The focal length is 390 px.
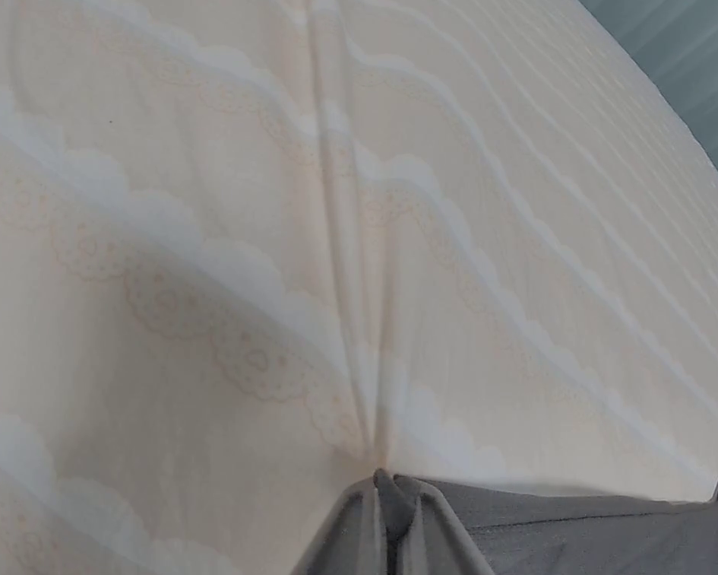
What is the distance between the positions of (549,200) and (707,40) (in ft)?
4.486

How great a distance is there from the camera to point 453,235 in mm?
201

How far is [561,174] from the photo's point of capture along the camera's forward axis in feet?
0.935

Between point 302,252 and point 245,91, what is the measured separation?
0.293 feet

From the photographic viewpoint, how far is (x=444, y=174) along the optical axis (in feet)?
0.713

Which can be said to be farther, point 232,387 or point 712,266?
point 712,266

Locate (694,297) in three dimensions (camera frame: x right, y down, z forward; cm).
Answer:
(37.9, 1.1, 35.7)

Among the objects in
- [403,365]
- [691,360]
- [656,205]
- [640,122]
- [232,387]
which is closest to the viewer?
[232,387]

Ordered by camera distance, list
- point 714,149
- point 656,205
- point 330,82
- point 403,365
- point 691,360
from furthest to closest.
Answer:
point 714,149
point 656,205
point 691,360
point 330,82
point 403,365

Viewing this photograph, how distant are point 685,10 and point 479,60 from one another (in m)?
1.251

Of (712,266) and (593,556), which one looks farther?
(712,266)

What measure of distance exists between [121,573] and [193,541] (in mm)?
24

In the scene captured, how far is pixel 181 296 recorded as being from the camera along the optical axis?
13.1 centimetres

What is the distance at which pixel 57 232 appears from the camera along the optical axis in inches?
4.72

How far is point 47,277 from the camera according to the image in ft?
0.373

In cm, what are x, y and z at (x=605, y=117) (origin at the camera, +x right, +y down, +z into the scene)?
(30.7, -21.6, 41.8)

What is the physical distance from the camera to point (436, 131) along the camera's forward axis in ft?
0.753

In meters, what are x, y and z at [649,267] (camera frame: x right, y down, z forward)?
(0.273, -0.019, 0.314)

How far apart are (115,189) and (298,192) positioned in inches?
2.91

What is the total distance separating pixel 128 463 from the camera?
0.105 metres

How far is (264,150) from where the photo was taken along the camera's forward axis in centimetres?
16.9

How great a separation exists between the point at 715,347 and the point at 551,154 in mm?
318

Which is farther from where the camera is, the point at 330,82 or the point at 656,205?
the point at 656,205
